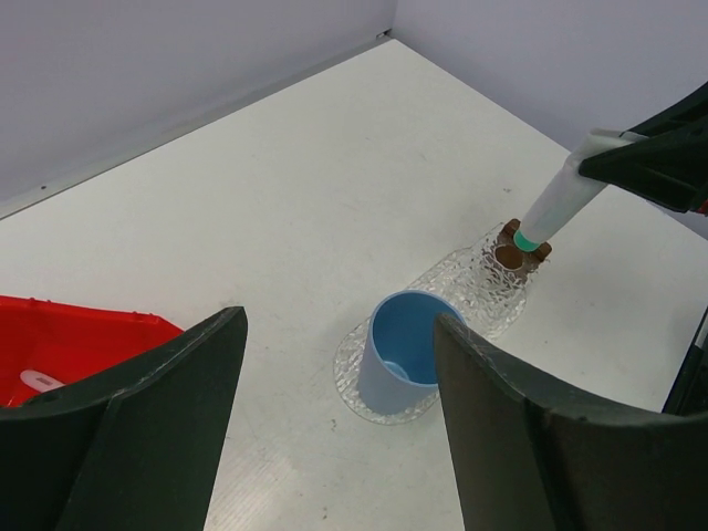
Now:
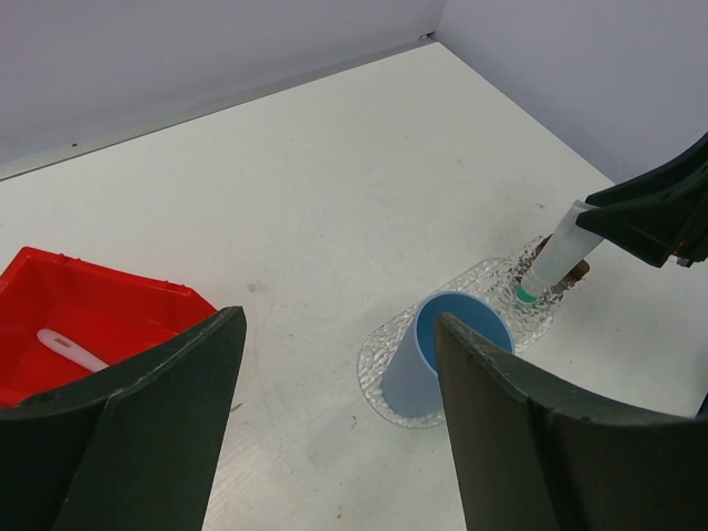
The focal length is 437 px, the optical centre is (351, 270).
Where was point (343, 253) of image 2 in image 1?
[312, 262]
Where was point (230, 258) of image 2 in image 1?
[202, 280]
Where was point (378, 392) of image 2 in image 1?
[355, 393]
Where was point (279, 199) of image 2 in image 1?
[245, 216]
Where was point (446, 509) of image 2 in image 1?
[429, 499]
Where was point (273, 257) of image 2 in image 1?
[244, 273]
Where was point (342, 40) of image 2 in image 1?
[297, 50]
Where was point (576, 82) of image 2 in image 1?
[533, 63]
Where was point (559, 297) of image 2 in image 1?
[523, 280]
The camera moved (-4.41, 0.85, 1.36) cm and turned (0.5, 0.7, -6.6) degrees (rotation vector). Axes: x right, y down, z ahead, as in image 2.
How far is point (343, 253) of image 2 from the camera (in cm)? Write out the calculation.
In image 1: (312, 262)
Lens distortion: small
Without the rotation = (312, 262) rotated by (-0.5, -0.7, 6.6) degrees = (308, 261)
Disparity in x = 308 - 343 = -35 px
Pixels from centre = 308 - 351 = -43 px
Depth = (focal length * move right - pixels from centre * move ahead) / disparity = (437 * (-4.41) - (-43) * 1.36) / (-35) = (-1927.17 - (-58.48)) / (-35) = -1868.69 / (-35) = 53.4 cm
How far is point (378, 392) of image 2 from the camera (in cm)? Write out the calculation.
In image 1: (355, 393)
Lens distortion: small
Without the rotation = (355, 393) rotated by (-0.5, -0.7, 6.6) degrees = (335, 396)
Disparity in x = 335 - 378 = -43 px
Pixels from centre = 335 - 351 = -16 px
Depth = (focal length * move right - pixels from centre * move ahead) / disparity = (437 * (-4.41) - (-16) * 1.36) / (-43) = (-1927.17 - (-21.76)) / (-43) = -1905.41 / (-43) = 44.3 cm
